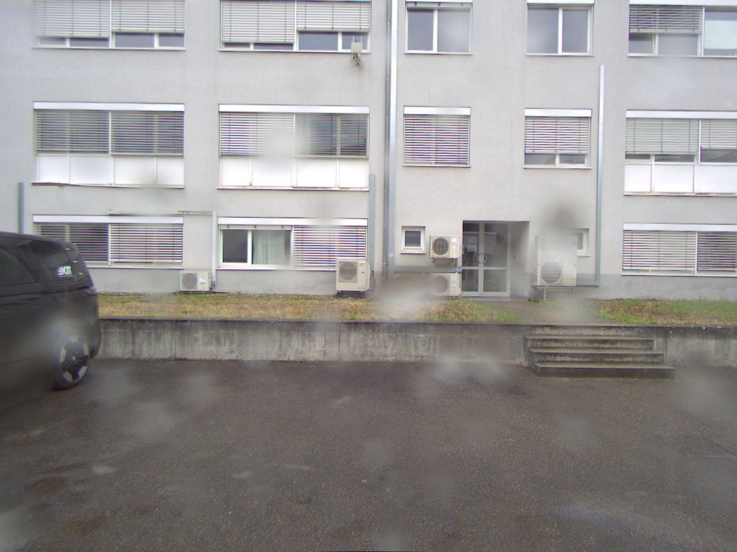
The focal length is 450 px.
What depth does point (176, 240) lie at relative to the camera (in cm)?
1297

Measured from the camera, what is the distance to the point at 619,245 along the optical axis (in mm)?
12941

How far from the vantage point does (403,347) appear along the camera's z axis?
749 centimetres

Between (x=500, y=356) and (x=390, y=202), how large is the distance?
6.51 m

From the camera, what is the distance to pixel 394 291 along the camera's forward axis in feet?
40.8

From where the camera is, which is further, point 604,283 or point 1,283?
point 604,283

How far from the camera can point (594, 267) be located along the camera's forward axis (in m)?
12.8

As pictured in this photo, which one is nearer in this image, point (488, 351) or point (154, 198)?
point (488, 351)

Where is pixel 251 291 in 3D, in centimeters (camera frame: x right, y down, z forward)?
(-320, 41, 1244)

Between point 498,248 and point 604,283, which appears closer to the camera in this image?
point 604,283

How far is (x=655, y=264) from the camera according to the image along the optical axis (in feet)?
42.6

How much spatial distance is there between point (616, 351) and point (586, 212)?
277 inches

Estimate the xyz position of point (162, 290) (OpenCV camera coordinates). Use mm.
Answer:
(-5568, 367, 12281)

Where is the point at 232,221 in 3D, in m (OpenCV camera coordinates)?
(-3.87, -1.48, 12.95)

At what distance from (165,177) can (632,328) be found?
12.1m

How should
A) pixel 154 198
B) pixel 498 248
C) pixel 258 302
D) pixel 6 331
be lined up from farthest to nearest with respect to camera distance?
1. pixel 498 248
2. pixel 154 198
3. pixel 258 302
4. pixel 6 331

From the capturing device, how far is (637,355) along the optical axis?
6959 mm

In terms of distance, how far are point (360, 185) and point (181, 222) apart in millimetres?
5200

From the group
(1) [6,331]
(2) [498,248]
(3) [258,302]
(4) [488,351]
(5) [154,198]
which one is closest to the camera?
(1) [6,331]

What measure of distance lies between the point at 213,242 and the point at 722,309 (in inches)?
483

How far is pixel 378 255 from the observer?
42.3 ft

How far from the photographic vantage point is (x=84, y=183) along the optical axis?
42.4 ft

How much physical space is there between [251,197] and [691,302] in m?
11.4
